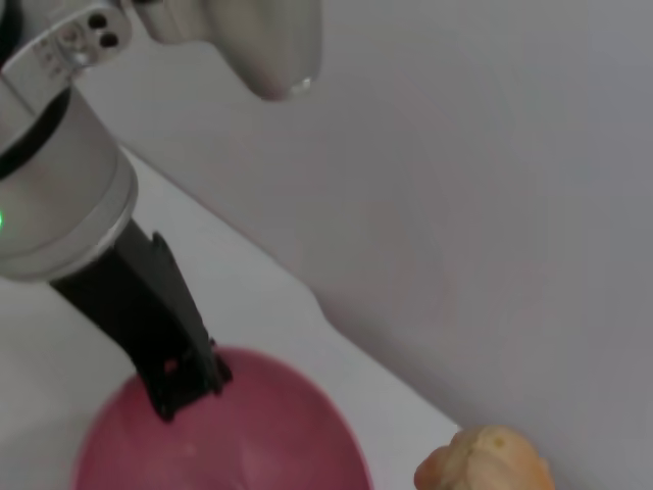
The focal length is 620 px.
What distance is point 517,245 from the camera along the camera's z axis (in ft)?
1.426

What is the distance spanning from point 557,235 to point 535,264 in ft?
0.090

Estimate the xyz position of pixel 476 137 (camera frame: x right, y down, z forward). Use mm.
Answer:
(99, -75, 427)

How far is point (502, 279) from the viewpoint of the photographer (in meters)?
0.450

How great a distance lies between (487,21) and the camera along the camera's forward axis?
1.313 ft

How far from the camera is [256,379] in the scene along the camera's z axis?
39.2cm

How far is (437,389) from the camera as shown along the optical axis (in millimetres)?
517

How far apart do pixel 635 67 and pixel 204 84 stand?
35.4 cm

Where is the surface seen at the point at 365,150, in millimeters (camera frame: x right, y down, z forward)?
(25, -75, 483)

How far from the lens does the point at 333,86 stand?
482mm

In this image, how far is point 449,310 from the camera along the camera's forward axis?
48.5cm

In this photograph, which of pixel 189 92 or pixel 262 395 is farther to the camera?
pixel 189 92

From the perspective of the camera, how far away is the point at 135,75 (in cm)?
60.8

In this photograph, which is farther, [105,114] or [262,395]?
[105,114]

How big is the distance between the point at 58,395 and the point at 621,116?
38.5 cm

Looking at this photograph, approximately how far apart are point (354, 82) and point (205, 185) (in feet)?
0.666

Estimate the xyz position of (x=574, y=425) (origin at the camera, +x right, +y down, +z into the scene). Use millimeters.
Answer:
(175, 130, 453)

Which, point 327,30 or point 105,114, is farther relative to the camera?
point 105,114

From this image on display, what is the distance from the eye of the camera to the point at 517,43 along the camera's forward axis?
1.290 feet

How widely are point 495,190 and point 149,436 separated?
0.276 meters

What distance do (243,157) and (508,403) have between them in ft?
1.007
